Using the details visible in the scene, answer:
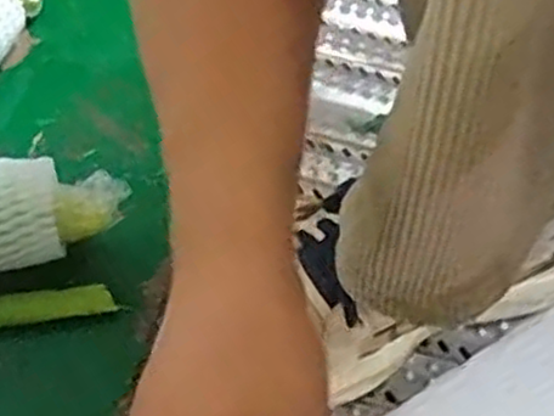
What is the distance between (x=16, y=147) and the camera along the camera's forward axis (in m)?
0.568

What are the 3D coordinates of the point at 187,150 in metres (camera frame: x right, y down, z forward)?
(-0.032, -0.020, 0.290)

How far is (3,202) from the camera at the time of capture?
1.495 feet

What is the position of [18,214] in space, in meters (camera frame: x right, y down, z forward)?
(-0.148, 0.003, 0.456)

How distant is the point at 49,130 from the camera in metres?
0.582

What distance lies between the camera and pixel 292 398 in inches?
10.43

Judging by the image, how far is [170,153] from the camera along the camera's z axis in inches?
11.59

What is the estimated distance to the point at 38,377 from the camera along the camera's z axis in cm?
46.5

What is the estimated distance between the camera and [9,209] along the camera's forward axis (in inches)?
17.91

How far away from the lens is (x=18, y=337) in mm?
473

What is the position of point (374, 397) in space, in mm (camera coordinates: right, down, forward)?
(57, 113, 500)

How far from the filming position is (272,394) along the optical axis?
0.867 ft
